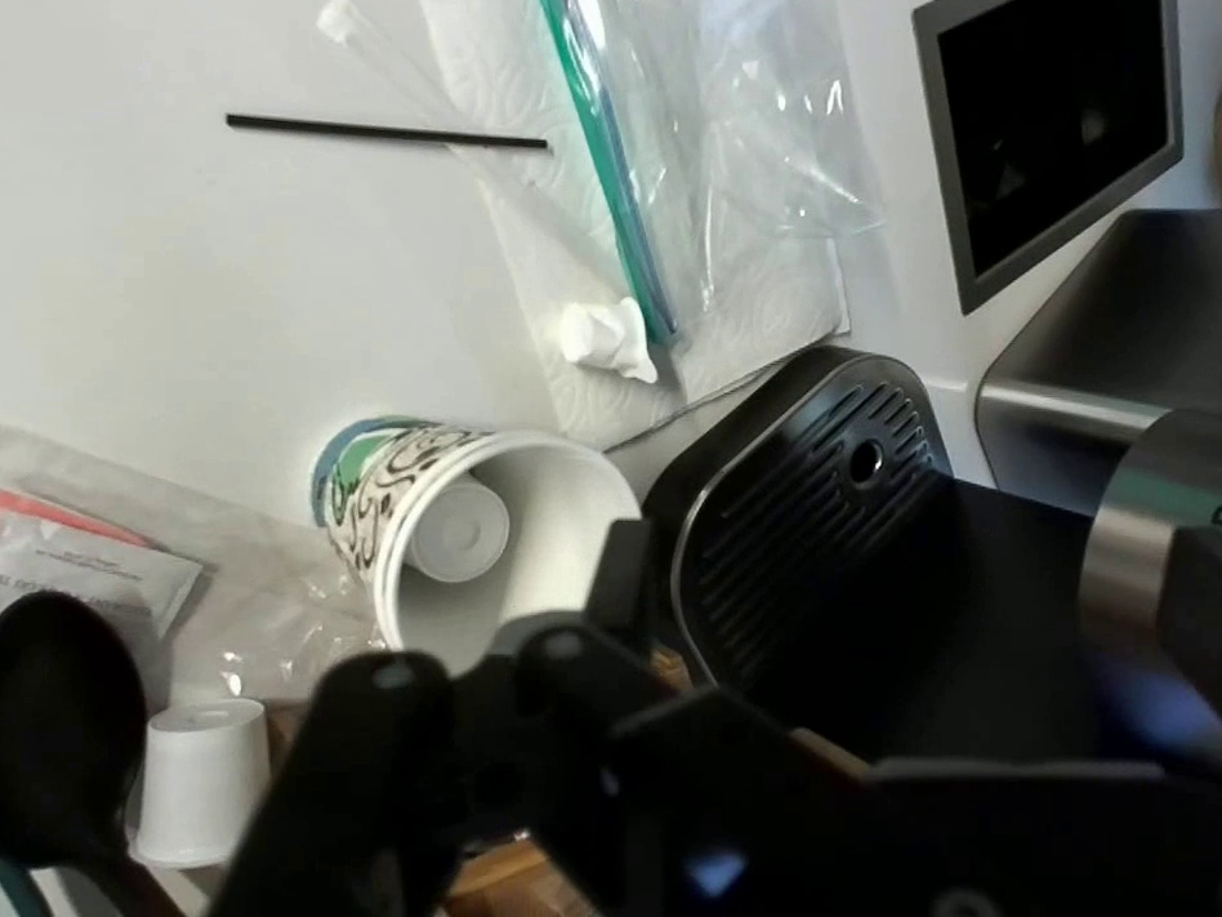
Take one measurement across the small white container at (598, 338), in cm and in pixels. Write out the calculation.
Actual size: about 4.1 cm
Edge pixels: (558, 349), (646, 339)
Size in the image = sqrt((646 - 558)^2 + (349 - 339)^2) = 89 px
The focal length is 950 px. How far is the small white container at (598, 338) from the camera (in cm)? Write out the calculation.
Distance = focal length * actual size / size in the image = 950 * 4.1 / 89 = 43.8 cm
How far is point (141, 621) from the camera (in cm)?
33.5
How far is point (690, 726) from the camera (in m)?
0.09
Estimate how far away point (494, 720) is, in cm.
11.1
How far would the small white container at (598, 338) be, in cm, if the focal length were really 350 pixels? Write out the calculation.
Distance = focal length * actual size / size in the image = 350 * 4.1 / 89 = 16.1 cm
